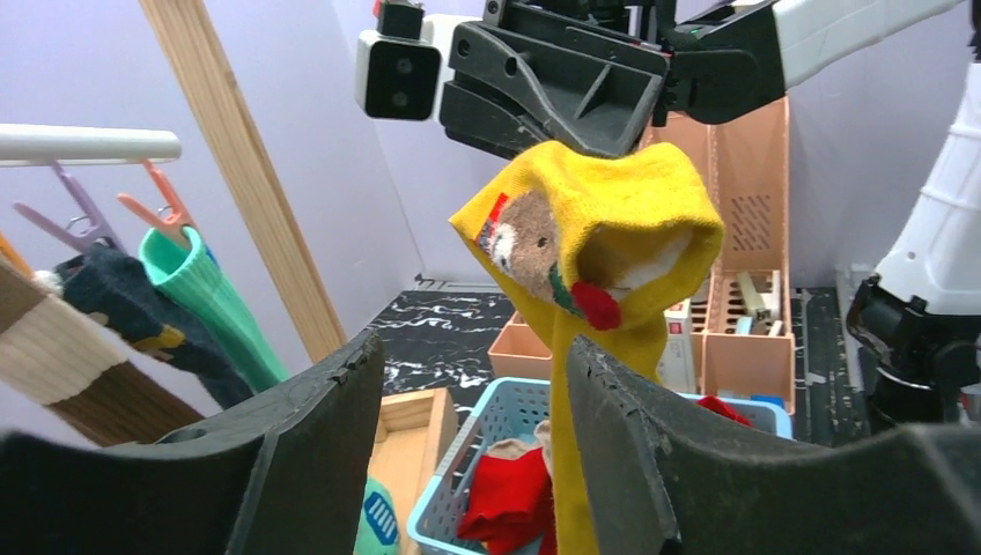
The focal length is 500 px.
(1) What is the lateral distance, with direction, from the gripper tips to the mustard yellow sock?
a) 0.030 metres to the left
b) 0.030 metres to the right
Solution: b) 0.030 metres to the right
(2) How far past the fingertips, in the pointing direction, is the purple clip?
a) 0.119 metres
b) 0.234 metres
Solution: a) 0.119 metres
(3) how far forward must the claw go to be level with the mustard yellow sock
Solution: 0.010 metres
